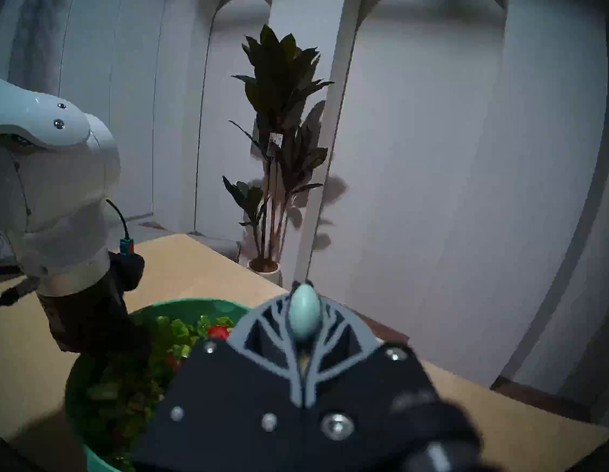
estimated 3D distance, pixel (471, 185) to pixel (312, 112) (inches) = 35.1
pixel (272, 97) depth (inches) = 49.2
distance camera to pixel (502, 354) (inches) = 46.0
